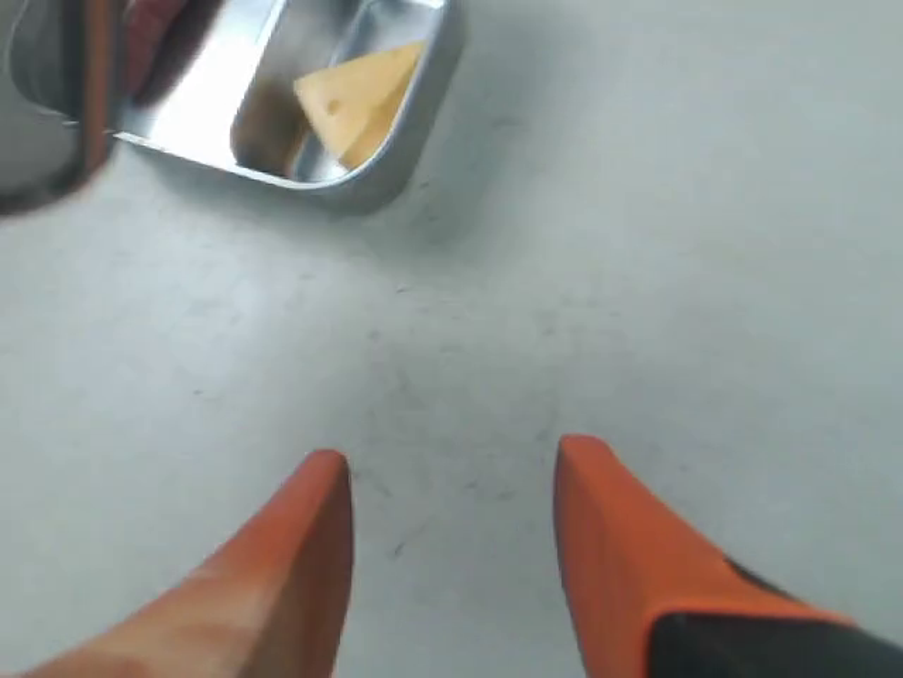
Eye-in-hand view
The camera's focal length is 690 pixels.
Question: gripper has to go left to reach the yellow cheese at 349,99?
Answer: Yes.

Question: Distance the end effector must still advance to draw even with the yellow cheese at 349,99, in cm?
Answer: 24.5 centimetres.

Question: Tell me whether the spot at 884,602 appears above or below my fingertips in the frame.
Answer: Below.

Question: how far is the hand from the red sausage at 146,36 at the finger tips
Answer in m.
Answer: 0.360 metres.

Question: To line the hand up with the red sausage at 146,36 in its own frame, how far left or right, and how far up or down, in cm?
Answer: Left by 16.3 centimetres; up by 8.0 centimetres.

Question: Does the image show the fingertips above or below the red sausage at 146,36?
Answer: Below.

